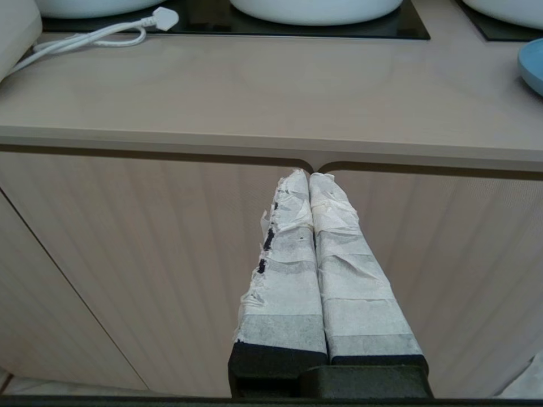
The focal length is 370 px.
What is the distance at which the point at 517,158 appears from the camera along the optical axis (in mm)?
368

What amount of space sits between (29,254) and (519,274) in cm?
75.0

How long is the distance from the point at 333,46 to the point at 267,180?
265 mm

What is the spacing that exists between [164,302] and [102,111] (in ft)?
1.216

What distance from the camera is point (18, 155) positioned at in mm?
450

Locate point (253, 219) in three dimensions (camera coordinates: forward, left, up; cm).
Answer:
(47.4, 2.3, -2.0)

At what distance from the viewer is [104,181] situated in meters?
0.461

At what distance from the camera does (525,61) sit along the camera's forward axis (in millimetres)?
460

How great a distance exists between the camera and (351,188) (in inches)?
16.43

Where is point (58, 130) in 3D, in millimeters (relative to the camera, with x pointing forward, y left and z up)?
(415, 239, 81)

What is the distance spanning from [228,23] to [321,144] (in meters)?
0.365

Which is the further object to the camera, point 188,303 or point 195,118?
point 188,303

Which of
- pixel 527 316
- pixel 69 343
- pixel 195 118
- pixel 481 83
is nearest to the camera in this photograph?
pixel 195 118

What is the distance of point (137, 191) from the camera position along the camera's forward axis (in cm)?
46.6

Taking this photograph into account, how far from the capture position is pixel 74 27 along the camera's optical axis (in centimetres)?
63.4

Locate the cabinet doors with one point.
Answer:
(141, 255)

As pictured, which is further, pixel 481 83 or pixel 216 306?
pixel 216 306

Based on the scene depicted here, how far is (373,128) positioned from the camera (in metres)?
0.395
